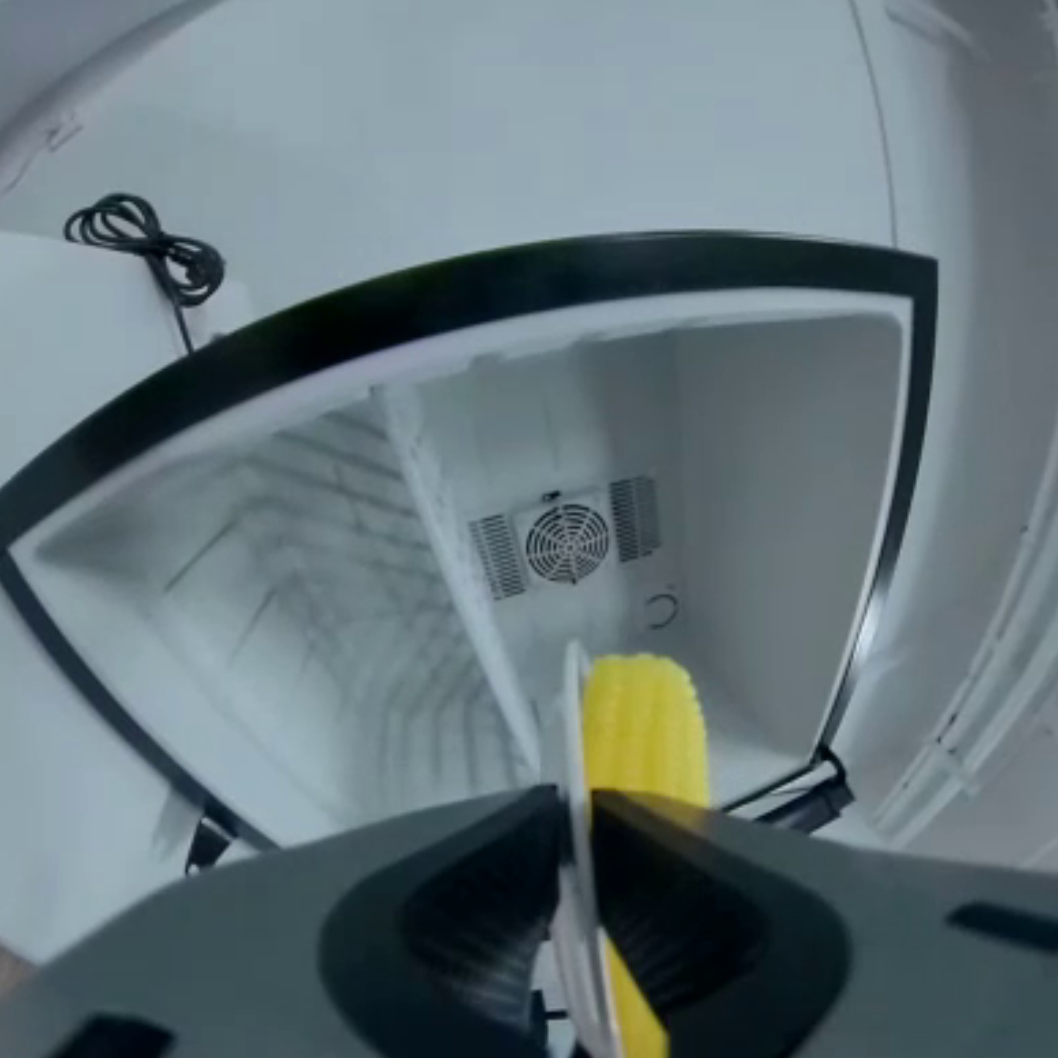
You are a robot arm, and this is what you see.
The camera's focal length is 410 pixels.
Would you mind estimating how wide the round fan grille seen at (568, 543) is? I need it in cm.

8.1 centimetres

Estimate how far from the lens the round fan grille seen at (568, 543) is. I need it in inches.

15.1 inches

